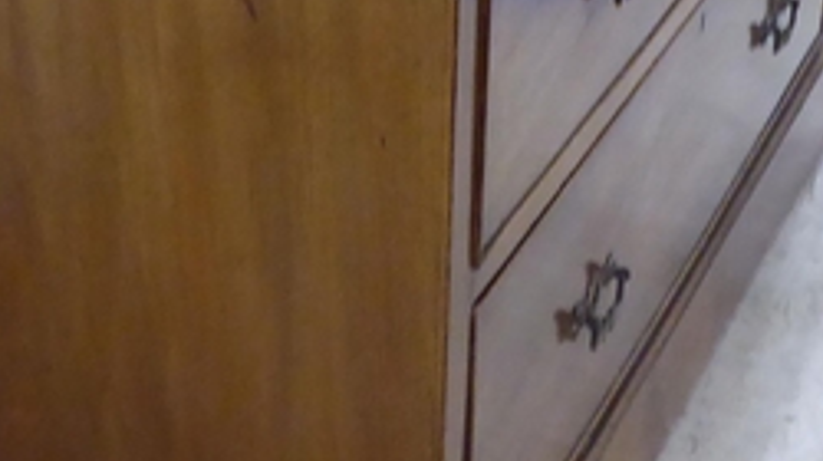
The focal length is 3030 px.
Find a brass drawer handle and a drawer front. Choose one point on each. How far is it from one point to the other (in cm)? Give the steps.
Brass drawer handle: pixel (594, 304), depth ≈ 220.1 cm
Drawer front: pixel (633, 218), depth ≈ 231.0 cm
Gap across the image ≈ 7.3 cm
Depth gap = 231.0 - 220.1 = 10.9 cm
Total distance = √(gap across the image² + depth gap²) = √(7.3² + 10.9²) = 13.1 cm
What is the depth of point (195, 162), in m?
1.95
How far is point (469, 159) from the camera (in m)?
1.91
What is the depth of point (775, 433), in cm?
249.7
